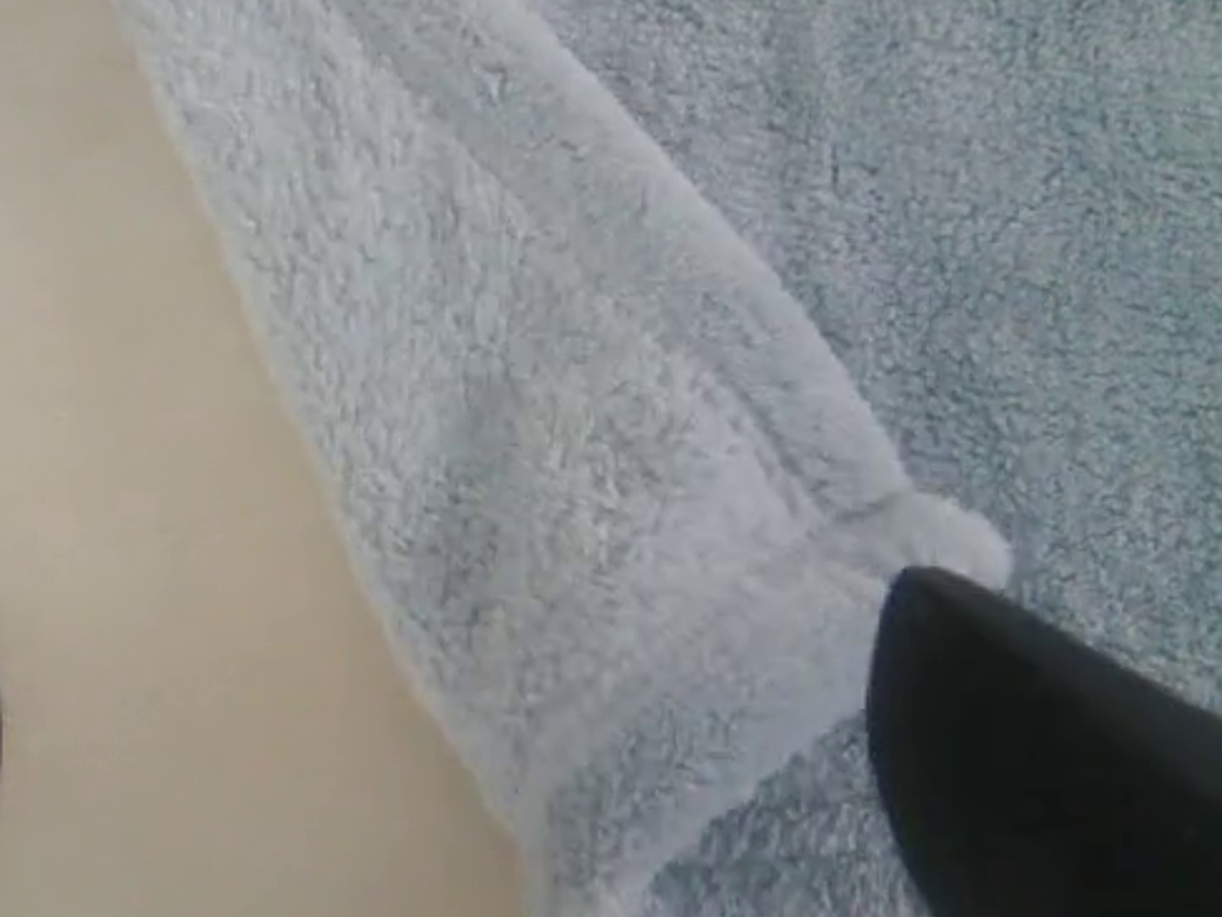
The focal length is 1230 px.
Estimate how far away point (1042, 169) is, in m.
0.192
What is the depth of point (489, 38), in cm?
21.5
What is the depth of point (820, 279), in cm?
19.5
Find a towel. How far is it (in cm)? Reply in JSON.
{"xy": [629, 509], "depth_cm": 19.1}
